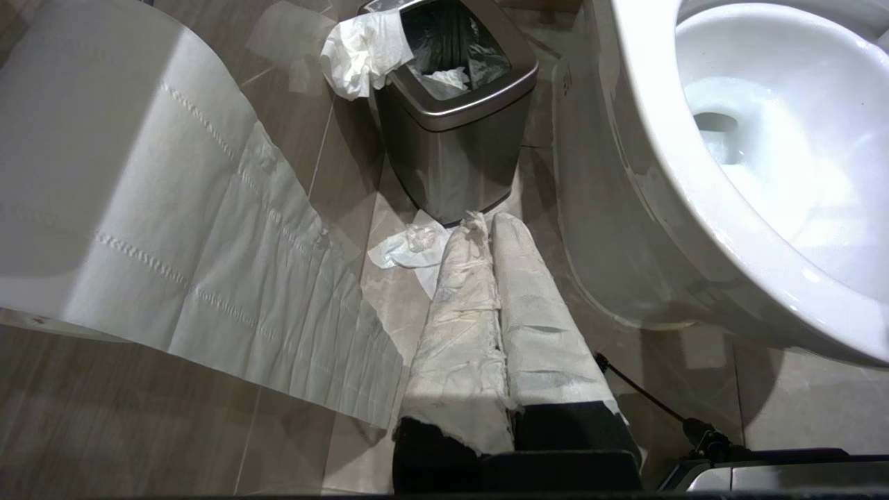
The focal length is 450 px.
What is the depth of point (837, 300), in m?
0.303
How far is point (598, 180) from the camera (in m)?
0.618
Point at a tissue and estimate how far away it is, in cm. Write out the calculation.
Location: (365, 49)
Endpoints: (321, 69), (407, 42)
Apparent size = √((407 − 321)² + (69 − 42)²) = 90 px
Actual size ≈ 10.6 cm
Depth = focal length × actual size ÷ apparent size = 450 × 10.6 ÷ 90 = 53.0 cm
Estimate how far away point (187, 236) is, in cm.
15.8
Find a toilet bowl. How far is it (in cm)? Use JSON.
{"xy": [720, 96], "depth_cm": 57.7}
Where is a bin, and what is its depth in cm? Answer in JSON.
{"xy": [452, 127], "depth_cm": 55.3}
